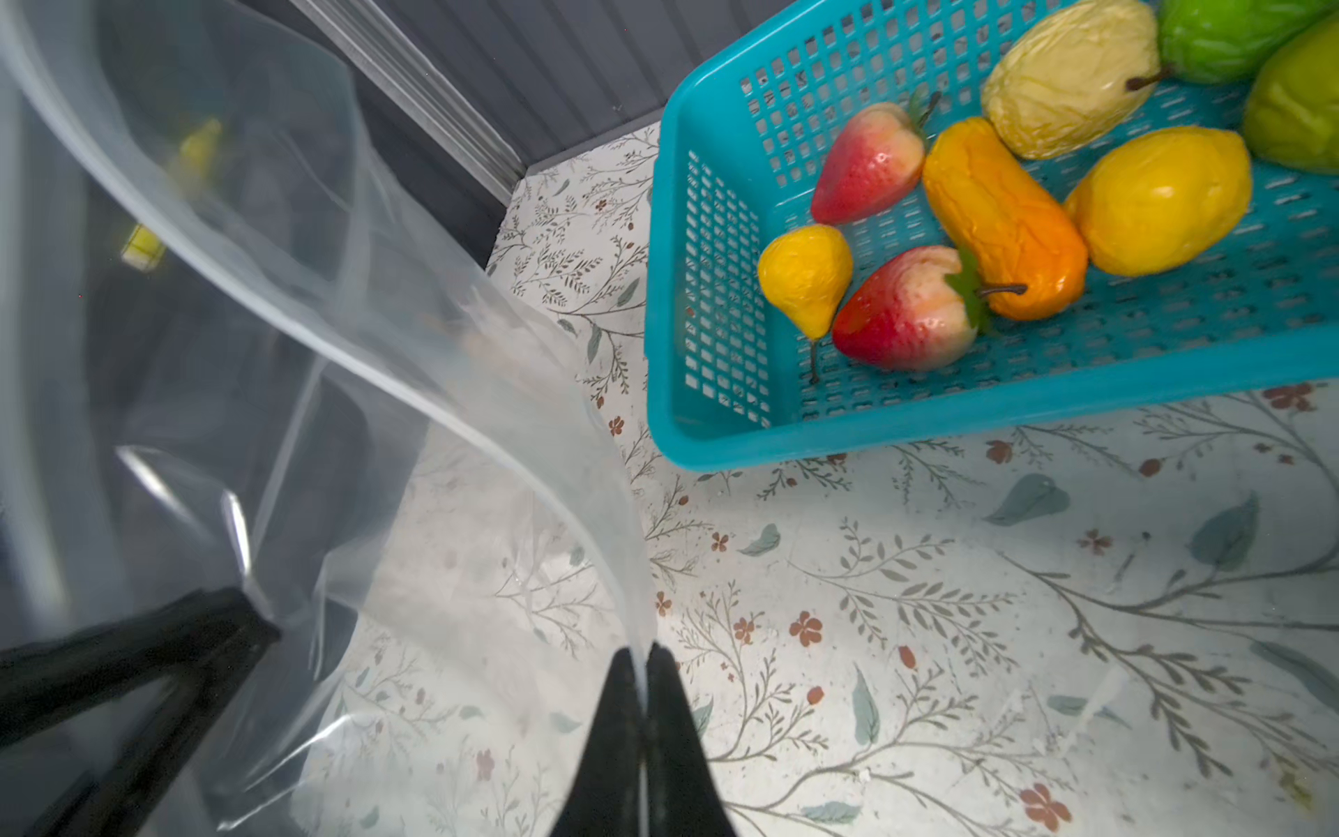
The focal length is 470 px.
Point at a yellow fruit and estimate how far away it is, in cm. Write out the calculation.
Location: (806, 259)
Edge pixels: (775, 239), (840, 300)
Apparent size = √((840 − 775)² + (300 − 239)²) = 89 px
Actual size ≈ 5.3 cm
Depth = focal length × actual size / apparent size = 470 × 5.3 / 89 = 28.0 cm
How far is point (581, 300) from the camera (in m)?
0.474
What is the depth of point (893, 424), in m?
0.167
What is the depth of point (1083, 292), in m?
0.238
